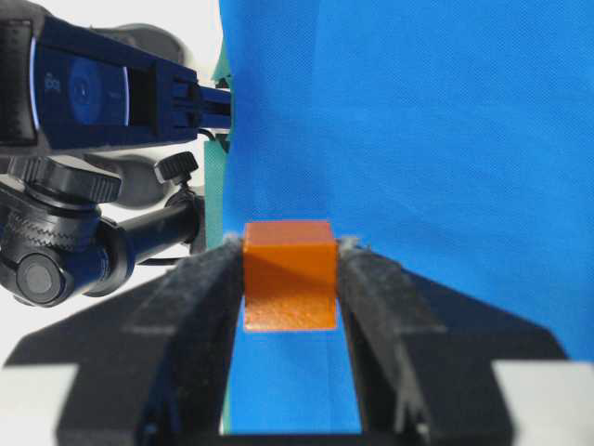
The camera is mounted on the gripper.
the depth at the cloth at column 418, row 122?

34.8 cm.

The spot at pixel column 255, row 53 vs the spot at pixel column 16, row 19: is the first one nearer the camera? Yes or no?

No.

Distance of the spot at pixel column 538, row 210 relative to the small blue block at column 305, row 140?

Small blue block not found.

Any idea how far the spot at pixel column 506, row 205 is from the spot at pixel column 569, row 197?

3.4 cm.

I need to know: is the spot at pixel column 31, row 217 nearer the camera than the block is? Yes or no?

No.

